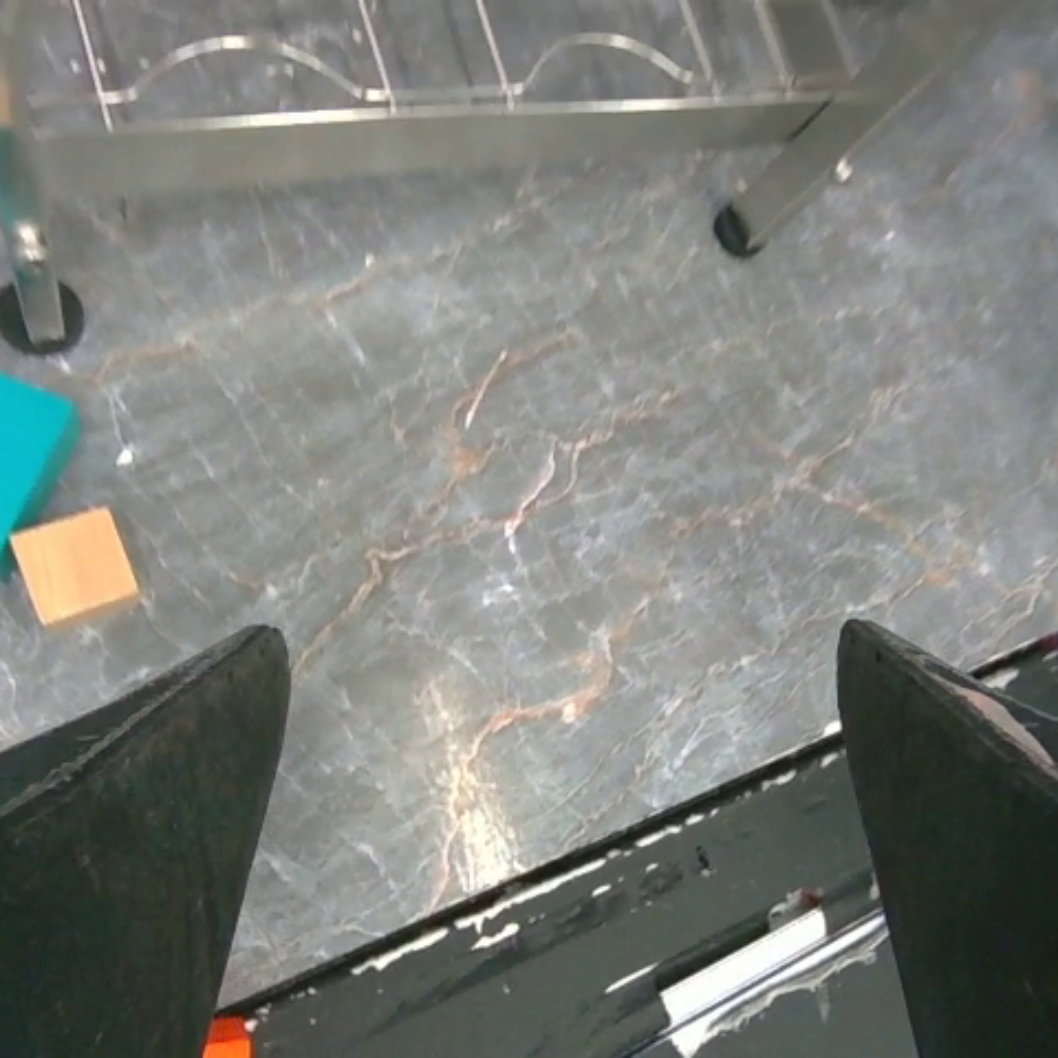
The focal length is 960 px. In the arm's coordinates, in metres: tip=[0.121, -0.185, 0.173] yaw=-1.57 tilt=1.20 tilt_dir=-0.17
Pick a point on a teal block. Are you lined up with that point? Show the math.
Teal block: pixel (7, 441)
Going straight down, the gripper lands at: (349, 726)
Offset right in the picture ≈ -0.100 m
Offset up in the picture ≈ 0.069 m
Picture right, in the arm's axes = (cos(yaw), sin(yaw)) = (cos(-1.57), sin(-1.57)) = (0.001, -1.000)
Picture up, in the arm's axes = (-sin(yaw), cos(yaw)) = (1.000, 0.001)
Move = offset right * picture right + offset up * picture up = -0.100 * (0.001, -1.000) + 0.069 * (1.000, 0.001) = (0.069, 0.100) m
Goal = tip + move = (0.121, -0.185) + (0.069, 0.100) = (0.190, -0.085) m
Length of the move = sqrt(0.069^2 + 0.100^2) = 0.121 m
Lined up (within 0.02 m)? 0.121 >= 0.02, so no
